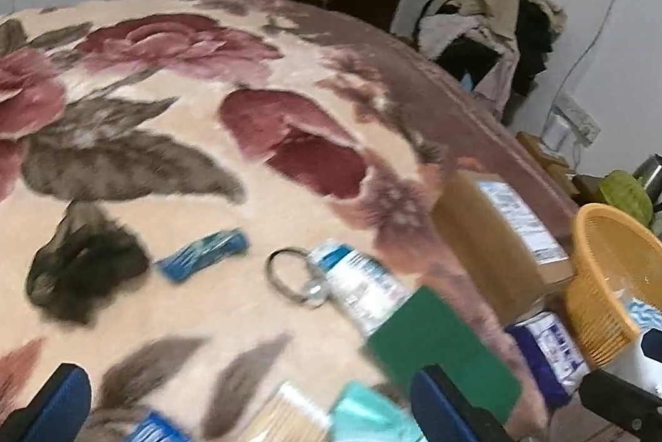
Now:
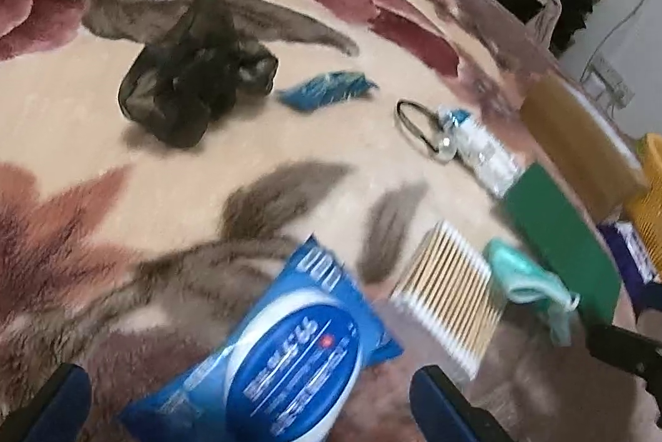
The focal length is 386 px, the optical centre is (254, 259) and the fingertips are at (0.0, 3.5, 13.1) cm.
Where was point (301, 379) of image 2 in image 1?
out of view
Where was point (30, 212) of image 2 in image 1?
out of view
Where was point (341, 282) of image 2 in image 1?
out of view
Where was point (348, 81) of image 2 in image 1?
[220, 244]
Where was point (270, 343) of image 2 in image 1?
out of view
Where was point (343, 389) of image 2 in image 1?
out of view
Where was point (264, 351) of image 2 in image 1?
out of view
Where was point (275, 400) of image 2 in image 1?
out of view
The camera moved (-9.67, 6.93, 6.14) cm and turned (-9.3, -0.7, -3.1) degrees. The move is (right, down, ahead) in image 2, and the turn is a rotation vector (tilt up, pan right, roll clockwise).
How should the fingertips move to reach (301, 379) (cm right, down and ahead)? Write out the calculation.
In image 1: out of view, so can't triangulate
Depth by eye ≈ 14.6 cm
Right of the camera ≈ 1.8 cm
Down from the camera ≈ 4.7 cm
Offset = (right, down, depth) − fingertips = (1.8, 4.7, 14.6) − (0.0, 3.5, 13.1) = (1.8, 1.2, 1.5) cm
Would closing now pinch that exact spot? maybe
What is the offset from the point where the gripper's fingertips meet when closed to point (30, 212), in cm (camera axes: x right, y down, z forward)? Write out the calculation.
In image 1: out of view, so can't triangulate
Depth by eye ≈ 19.9 cm
Right of the camera ≈ -13.2 cm
Down from the camera ≈ -2.8 cm
Offset = (right, down, depth) − fingertips = (-13.2, -2.8, 19.9) − (0.0, 3.5, 13.1) = (-13.2, -6.3, 6.8) cm
Would closing now pinch that exact spot? no
